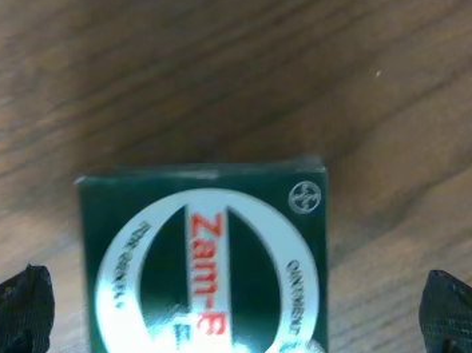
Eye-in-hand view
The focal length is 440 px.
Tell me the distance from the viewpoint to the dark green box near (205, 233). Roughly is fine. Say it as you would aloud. one hundred nine millimetres
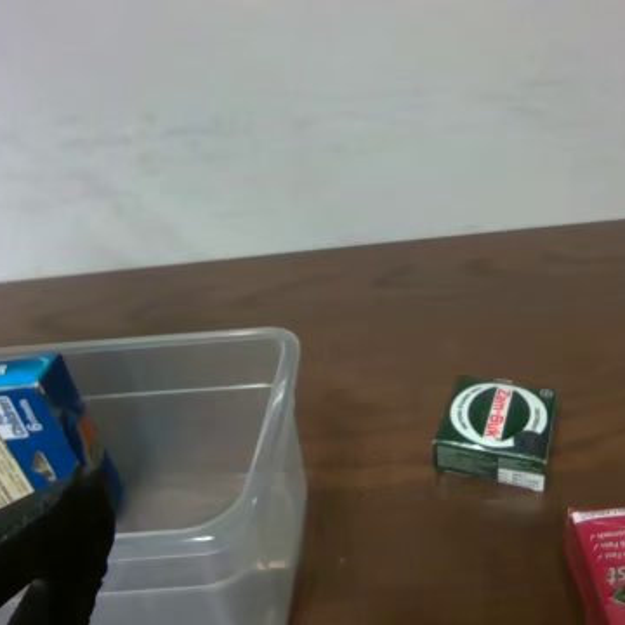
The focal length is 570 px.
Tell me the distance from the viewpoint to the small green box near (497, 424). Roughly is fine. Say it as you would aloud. three hundred twenty-one millimetres
